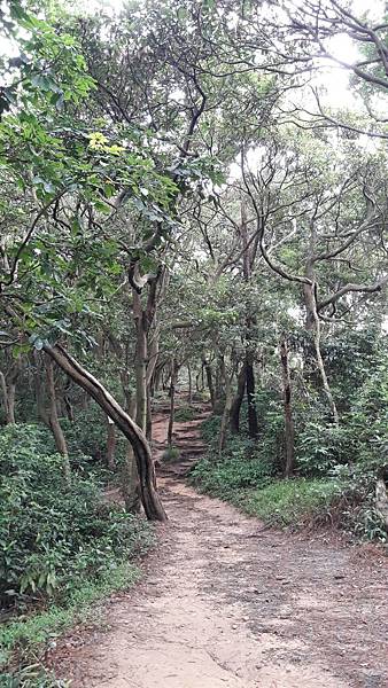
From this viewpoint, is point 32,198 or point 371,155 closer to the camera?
point 32,198

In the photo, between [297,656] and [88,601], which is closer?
[297,656]

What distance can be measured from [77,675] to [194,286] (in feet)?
30.8

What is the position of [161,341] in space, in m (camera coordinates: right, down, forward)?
(-0.84, -0.07, 14.05)

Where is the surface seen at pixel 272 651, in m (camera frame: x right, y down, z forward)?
(0.62, 2.45, 4.37)

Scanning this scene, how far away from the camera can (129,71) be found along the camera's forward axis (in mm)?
8766

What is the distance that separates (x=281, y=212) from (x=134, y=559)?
1145 centimetres

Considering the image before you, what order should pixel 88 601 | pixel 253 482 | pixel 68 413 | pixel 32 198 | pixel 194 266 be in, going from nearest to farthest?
1. pixel 88 601
2. pixel 32 198
3. pixel 253 482
4. pixel 194 266
5. pixel 68 413

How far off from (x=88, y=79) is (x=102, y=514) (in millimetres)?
6315

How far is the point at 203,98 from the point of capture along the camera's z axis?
8547 millimetres

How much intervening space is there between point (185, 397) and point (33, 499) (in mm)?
20870

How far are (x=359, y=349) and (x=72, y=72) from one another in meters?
11.8

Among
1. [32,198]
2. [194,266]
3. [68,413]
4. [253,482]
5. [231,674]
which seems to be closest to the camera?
[231,674]

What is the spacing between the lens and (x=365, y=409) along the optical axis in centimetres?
1042

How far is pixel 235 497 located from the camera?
1184 cm

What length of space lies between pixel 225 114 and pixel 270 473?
7.51 m

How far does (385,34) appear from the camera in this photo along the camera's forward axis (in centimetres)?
669

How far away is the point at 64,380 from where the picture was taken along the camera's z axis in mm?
17594

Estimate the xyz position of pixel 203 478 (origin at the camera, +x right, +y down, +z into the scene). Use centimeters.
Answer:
(26, 354, 1442)

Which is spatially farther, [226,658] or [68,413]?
[68,413]

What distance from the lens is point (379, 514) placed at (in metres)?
7.38

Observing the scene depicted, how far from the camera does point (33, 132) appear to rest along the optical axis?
4.03 metres

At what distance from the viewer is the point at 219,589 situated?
6172mm
